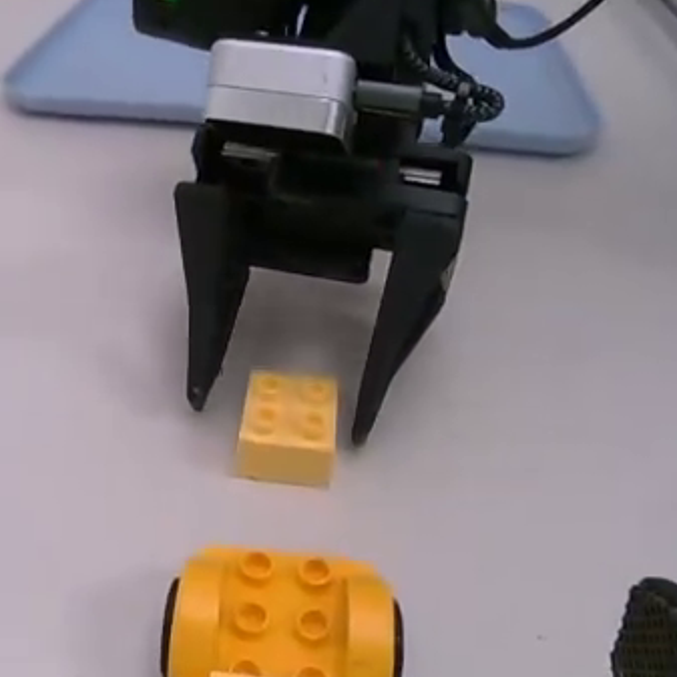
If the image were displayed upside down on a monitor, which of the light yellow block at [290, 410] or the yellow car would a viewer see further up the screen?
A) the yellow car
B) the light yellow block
A) the yellow car
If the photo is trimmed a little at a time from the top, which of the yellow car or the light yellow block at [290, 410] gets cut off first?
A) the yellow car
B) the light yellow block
B) the light yellow block
